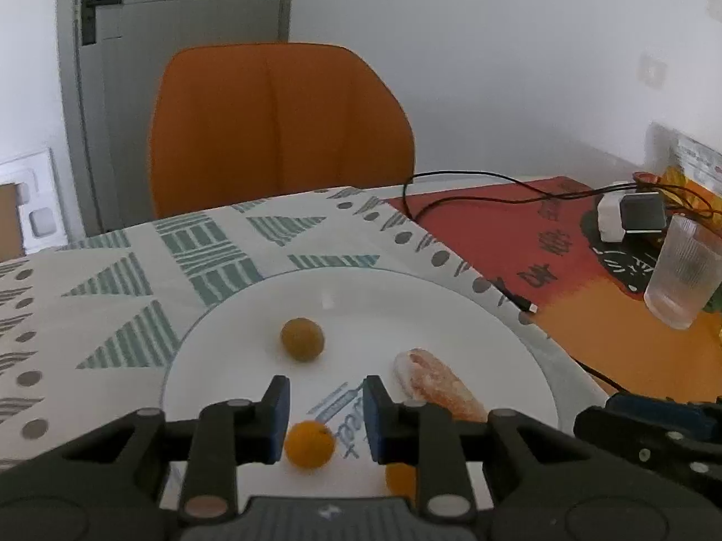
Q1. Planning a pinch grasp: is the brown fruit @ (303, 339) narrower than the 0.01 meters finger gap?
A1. No.

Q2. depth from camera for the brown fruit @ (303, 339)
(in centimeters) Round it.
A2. 25 centimeters.

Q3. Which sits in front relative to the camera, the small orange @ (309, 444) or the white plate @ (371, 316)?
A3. The small orange.

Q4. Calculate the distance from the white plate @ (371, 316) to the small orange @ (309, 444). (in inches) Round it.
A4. 4 inches.

